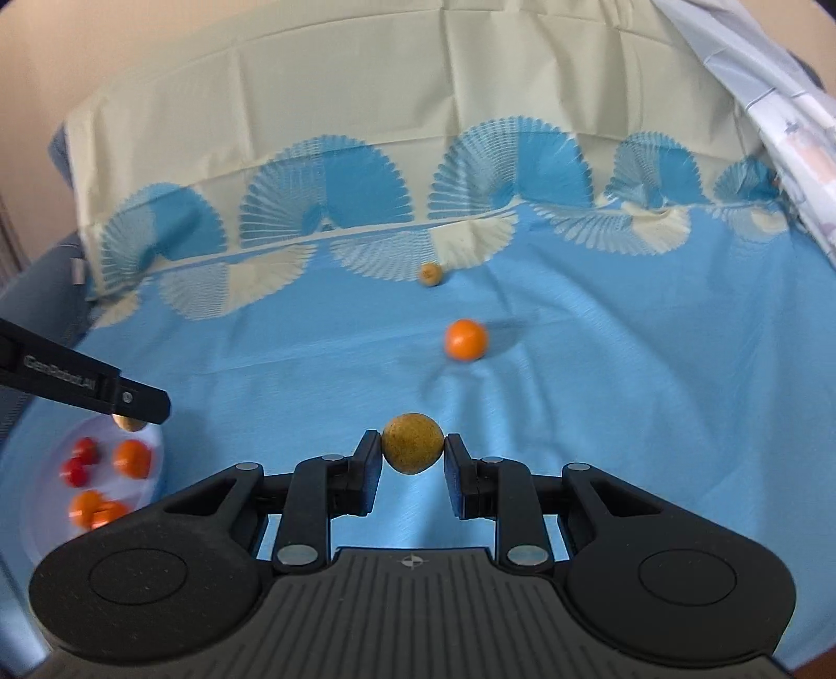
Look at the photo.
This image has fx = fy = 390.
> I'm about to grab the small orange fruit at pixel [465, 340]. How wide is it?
approximately 3.9 cm
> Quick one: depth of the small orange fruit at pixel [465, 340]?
approximately 33.7 cm
